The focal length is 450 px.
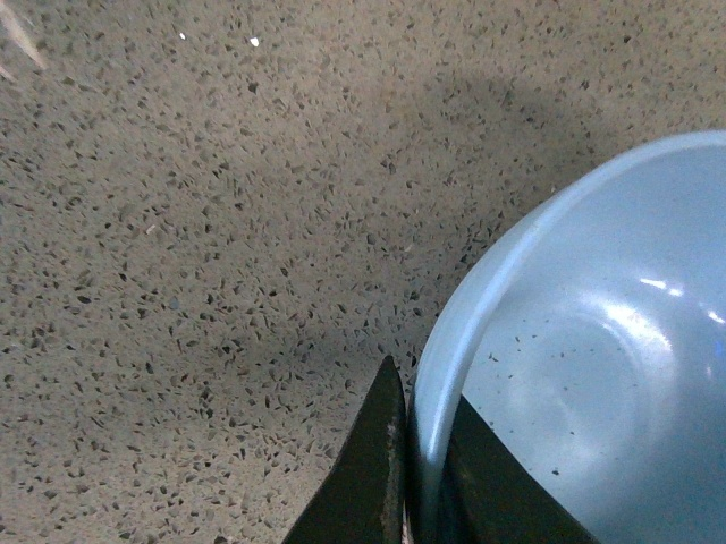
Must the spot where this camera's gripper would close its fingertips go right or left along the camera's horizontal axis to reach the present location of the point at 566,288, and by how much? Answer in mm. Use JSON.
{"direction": "right", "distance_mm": 48}

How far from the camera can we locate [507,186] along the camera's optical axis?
0.470 feet

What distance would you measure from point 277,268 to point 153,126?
0.169 feet

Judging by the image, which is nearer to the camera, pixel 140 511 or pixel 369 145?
pixel 140 511

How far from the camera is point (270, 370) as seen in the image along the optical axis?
0.124 meters

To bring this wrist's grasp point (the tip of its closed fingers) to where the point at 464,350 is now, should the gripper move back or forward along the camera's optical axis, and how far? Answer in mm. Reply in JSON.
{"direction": "back", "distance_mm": 32}

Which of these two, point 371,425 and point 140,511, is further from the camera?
point 140,511

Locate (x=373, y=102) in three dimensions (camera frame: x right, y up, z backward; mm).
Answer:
(3, 53, -137)

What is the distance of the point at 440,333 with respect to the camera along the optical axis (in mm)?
82

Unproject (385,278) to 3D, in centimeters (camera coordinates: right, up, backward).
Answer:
(0.7, 0.0, -13.2)

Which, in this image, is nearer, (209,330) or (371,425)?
(371,425)

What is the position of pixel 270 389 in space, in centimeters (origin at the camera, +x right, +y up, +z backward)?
(-2.5, -3.0, -12.3)

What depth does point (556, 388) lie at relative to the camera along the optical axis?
13.1 cm

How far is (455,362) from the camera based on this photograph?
2.76 inches

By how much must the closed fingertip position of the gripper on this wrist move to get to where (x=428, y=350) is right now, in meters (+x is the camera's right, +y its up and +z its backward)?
(0.003, 0.008, 0.017)

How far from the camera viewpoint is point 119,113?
122 mm

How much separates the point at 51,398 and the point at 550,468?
13.6 cm

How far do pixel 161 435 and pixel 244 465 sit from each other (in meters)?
0.023

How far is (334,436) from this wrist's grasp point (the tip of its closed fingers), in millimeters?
37

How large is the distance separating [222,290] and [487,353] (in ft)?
0.245

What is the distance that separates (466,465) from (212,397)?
0.077 m

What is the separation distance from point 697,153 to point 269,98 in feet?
0.345

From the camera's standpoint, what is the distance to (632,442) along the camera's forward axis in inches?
5.23

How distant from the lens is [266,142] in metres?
0.129

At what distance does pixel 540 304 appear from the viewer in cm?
12.7
